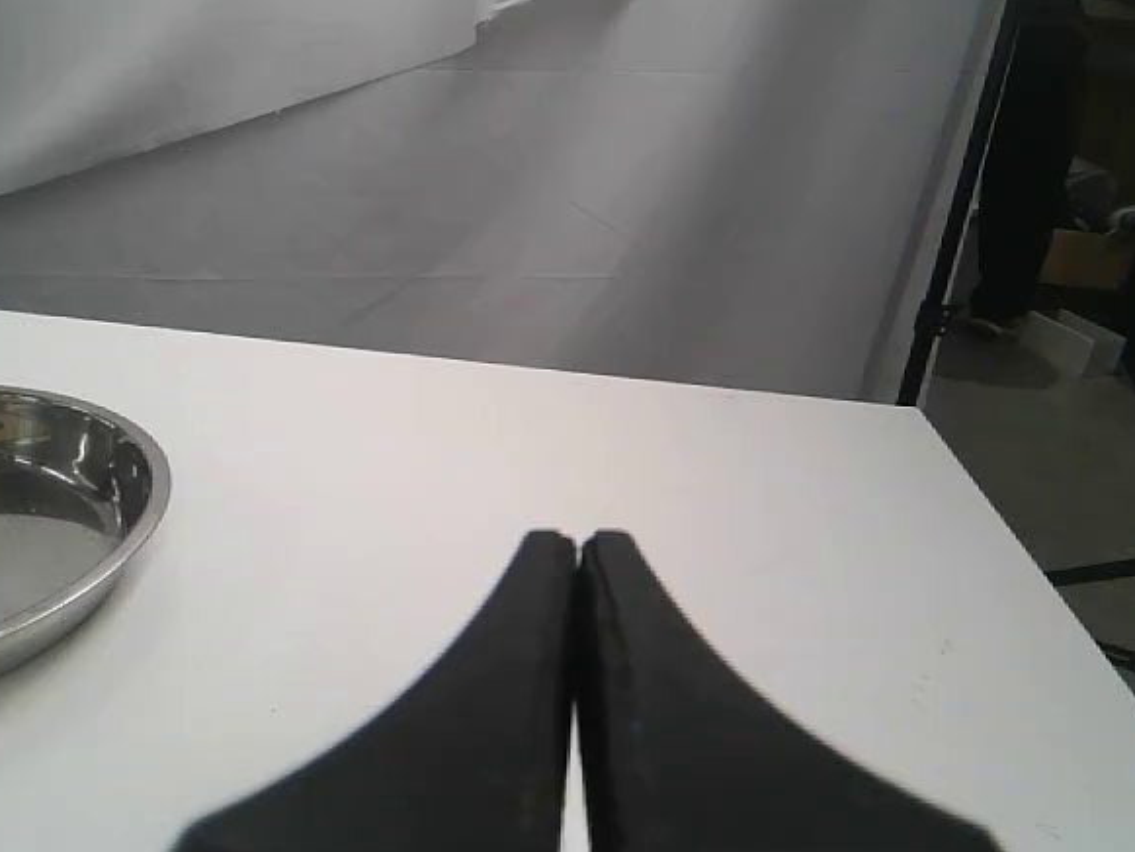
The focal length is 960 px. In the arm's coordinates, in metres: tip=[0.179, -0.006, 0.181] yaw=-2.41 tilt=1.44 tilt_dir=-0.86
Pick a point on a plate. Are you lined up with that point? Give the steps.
Plate: pixel (30, 518)
Spot straight below the gripper: below the image
Offset right in the image: about -0.237 m
Offset up in the image: about 0.305 m
Image right, in the arm's axes = (cos(yaw), sin(yaw)) = (cos(-2.41), sin(-2.41)) = (-0.744, -0.668)
Image up, in the arm's axes = (-sin(yaw), cos(yaw)) = (0.668, -0.744)
Move = offset right * image right + offset up * image up = -0.237 * (-0.744, -0.668) + 0.305 * (0.668, -0.744) = (0.380, -0.069) m
Goal = tip + move = (0.179, -0.006) + (0.380, -0.069) = (0.559, -0.075) m
Length of the move = sqrt(0.380^2 + (-0.069)^2) = 0.386 m
Lined up (within 0.02 m)? 0.386 >= 0.02, so no
